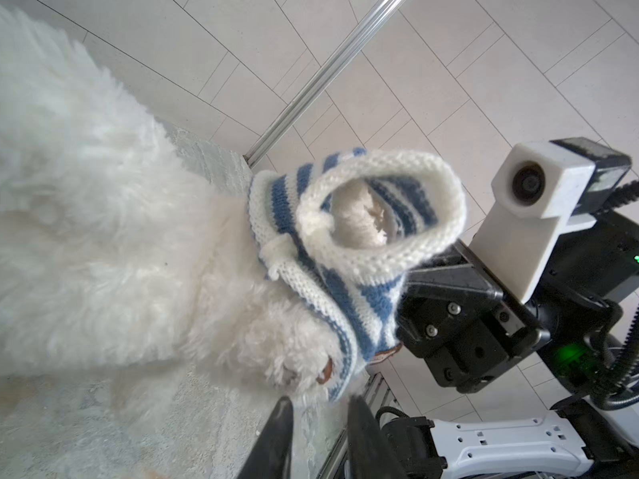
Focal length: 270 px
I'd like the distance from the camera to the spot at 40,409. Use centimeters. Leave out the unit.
21.2
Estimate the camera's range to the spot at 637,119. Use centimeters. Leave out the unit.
54.2
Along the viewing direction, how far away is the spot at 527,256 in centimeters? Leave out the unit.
15.6
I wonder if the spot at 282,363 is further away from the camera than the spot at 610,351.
Nope
